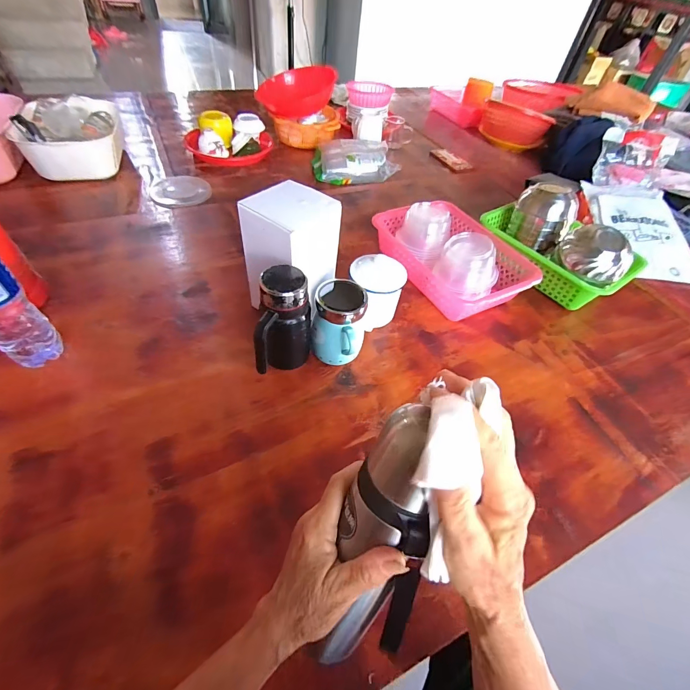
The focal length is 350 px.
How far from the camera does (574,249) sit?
66.4 centimetres

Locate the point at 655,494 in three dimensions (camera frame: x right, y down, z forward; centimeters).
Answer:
(42.0, 20.2, 47.8)

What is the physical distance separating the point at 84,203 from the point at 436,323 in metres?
0.947

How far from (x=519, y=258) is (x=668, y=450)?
394 millimetres

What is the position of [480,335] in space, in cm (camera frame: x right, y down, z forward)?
(24.7, -1.7, 64.6)

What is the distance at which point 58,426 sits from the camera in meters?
0.478

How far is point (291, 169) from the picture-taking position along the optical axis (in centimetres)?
105.6

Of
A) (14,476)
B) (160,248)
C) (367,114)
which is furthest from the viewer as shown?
(367,114)

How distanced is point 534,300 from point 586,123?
28.14 inches

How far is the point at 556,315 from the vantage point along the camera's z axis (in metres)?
0.704

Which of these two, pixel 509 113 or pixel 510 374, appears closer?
pixel 510 374

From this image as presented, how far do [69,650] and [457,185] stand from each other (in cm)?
121.2

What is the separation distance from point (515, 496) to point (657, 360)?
647 mm

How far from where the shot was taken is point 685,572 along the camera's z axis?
112.5cm

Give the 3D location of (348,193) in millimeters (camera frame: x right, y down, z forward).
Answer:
(10, -417, 974)

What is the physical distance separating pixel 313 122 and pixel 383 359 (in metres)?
0.914

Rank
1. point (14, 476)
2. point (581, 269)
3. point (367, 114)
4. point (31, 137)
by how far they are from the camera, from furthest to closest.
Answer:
point (367, 114) → point (31, 137) → point (581, 269) → point (14, 476)

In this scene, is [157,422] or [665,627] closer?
[157,422]

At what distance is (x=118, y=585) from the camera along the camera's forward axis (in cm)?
36.5

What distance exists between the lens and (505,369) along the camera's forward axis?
603 mm

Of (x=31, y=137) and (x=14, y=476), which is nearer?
(x=14, y=476)

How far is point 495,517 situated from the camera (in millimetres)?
205

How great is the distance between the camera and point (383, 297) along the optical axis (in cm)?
59.1
